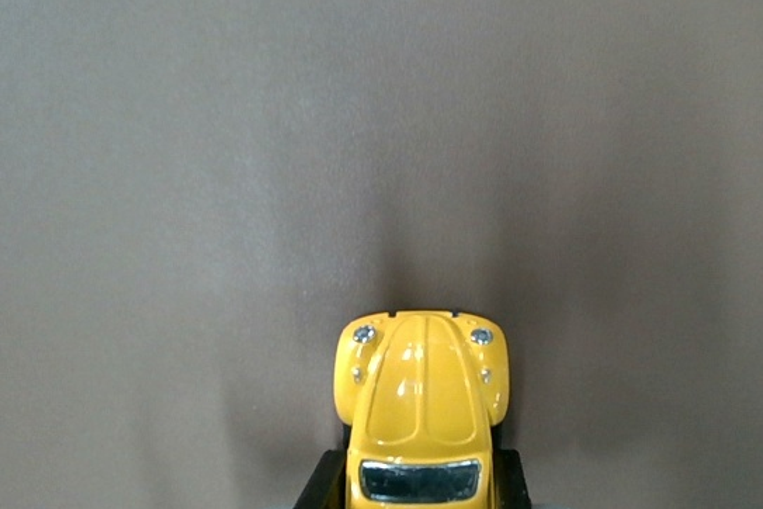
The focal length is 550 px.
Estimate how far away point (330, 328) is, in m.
0.159
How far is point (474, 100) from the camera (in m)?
0.156
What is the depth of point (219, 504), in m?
0.162
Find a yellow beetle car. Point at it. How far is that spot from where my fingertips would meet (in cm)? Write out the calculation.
Where the fingertips would meet: at (419, 479), depth ≈ 16.4 cm
Yellow beetle car: at (419, 376), depth ≈ 14.0 cm
Ahead = object depth − fingertip depth = 14.0 − 16.4 = -2.4 cm
Right of the fingertips ≈ 0.1 cm
Down from the fingertips ≈ -3.6 cm
Distance = √(ahead² + right² + down²) = √((-2.4)² + 0.1² + (-3.6)²) = 4.3 cm
